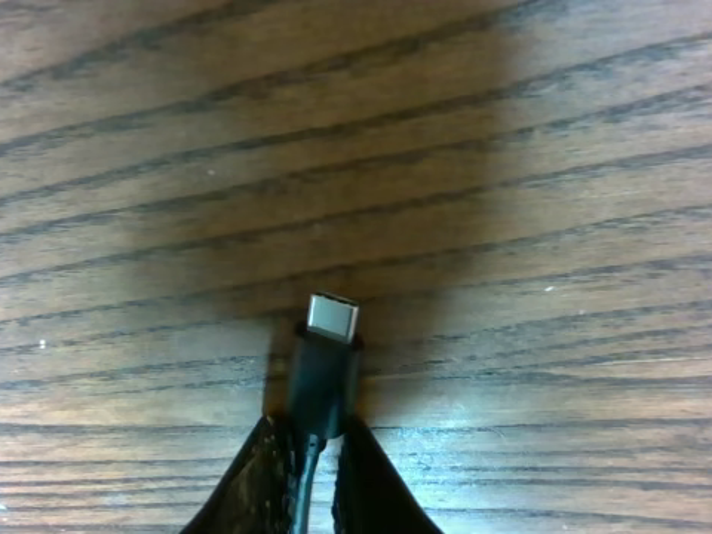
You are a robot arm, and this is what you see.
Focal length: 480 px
depth of the point at column 175, row 186
In centimetres, please.
7.5 centimeters, roughly.

Find the distance between the point at column 528, row 80 and the point at column 245, row 463. In centimetres, please.
About 6.8 centimeters.

I'd like the distance from the camera to the point at column 245, row 463. In centimetres, please.
Roughly 7.0 centimeters.

Give an estimate of the distance between the point at column 196, row 352 and the point at column 548, row 198. In centimetres, please.
6.6 centimeters

If you measured from the camera, would the point at column 196, row 352 or the point at column 528, row 80 be closer?
The point at column 528, row 80, by the look of it.

